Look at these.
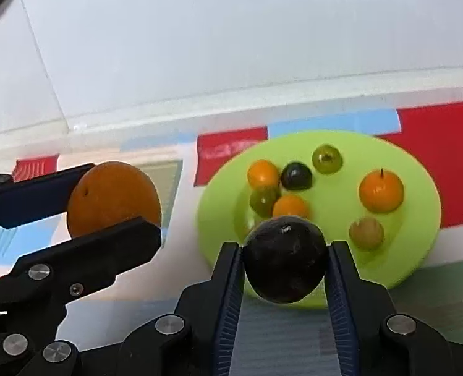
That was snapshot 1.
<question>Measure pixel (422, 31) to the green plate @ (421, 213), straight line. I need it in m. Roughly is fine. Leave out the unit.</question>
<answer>0.23</answer>
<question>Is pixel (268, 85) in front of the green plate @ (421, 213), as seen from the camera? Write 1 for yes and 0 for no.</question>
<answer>0</answer>
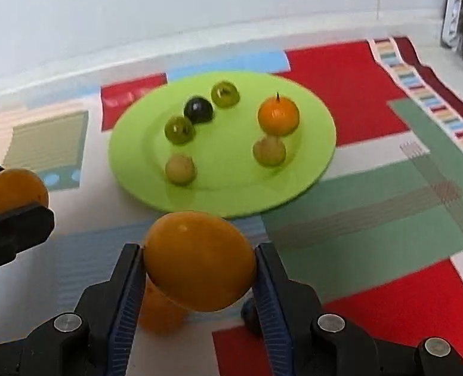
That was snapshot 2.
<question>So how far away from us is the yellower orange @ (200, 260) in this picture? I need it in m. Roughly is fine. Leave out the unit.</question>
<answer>0.11</answer>
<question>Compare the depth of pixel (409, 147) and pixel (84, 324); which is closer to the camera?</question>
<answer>pixel (84, 324)</answer>
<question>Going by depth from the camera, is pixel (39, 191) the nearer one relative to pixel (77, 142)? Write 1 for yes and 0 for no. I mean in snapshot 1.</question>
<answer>1</answer>
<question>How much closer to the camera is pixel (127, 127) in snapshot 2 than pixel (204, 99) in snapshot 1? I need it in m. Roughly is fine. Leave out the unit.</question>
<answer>0.09</answer>
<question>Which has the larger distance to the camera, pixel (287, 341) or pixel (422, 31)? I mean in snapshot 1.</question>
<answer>pixel (422, 31)</answer>
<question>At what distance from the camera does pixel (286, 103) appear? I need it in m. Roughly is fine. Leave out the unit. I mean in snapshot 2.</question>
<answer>0.34</answer>
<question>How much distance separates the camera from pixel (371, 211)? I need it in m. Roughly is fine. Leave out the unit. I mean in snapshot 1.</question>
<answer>0.32</answer>
